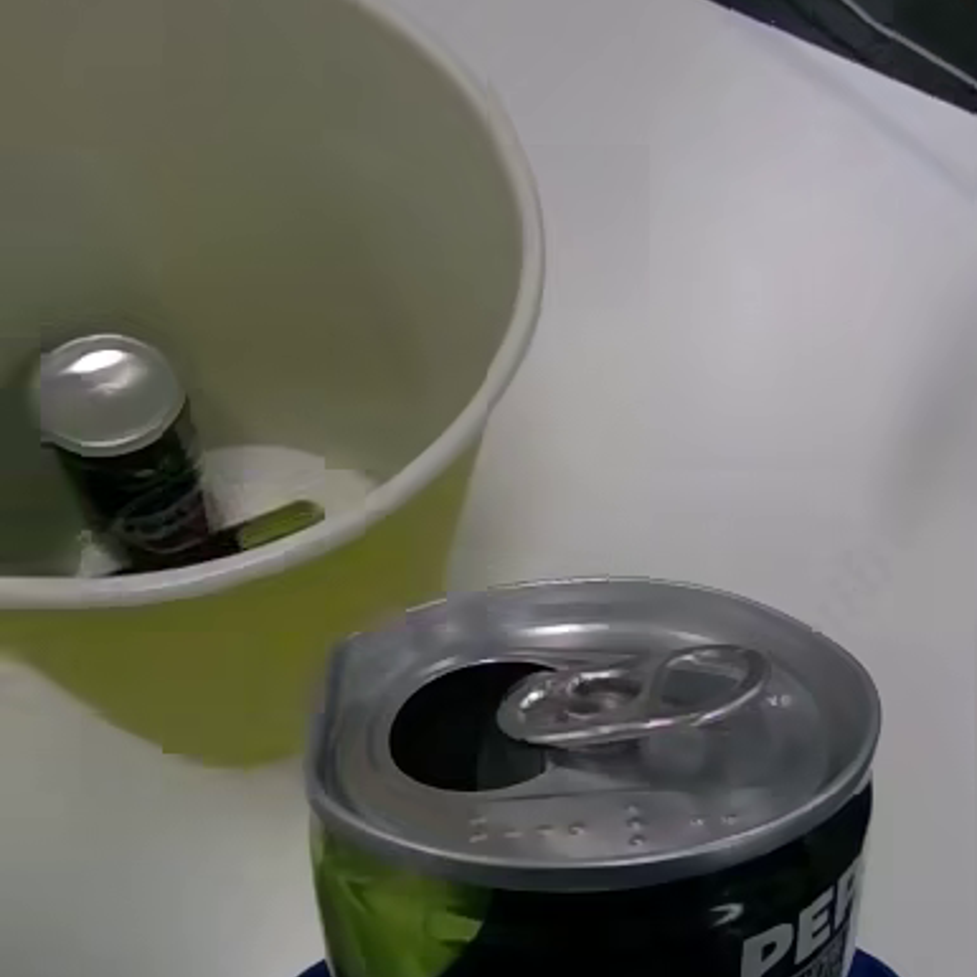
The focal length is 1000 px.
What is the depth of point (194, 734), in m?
0.373
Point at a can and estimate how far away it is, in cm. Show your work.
Location: (125, 432)
Endpoints: (62, 465), (194, 438)
Apparent size = √((194 - 62)² + (465 - 438)²) = 135 px
Physical size ≈ 4.4 cm
Depth = focal length · physical size / apparent size = 1000 · 4.4 / 135 = 32.6 cm
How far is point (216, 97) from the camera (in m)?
0.312
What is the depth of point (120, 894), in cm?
39.3
